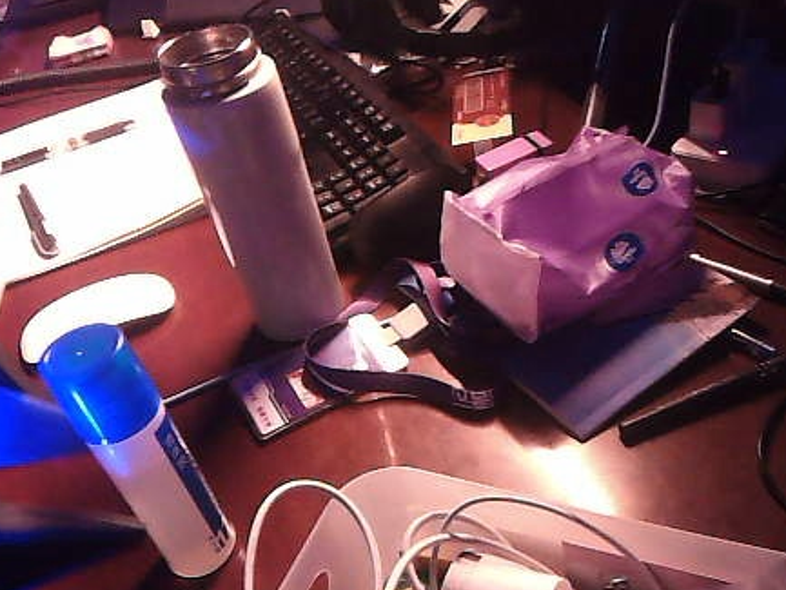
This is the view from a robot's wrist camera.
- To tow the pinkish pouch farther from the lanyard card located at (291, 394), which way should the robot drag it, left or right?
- right
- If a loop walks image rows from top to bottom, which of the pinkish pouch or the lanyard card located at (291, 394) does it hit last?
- the lanyard card
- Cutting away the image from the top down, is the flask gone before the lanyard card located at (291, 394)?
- yes
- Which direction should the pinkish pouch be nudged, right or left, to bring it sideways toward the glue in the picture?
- left
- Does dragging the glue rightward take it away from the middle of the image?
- no
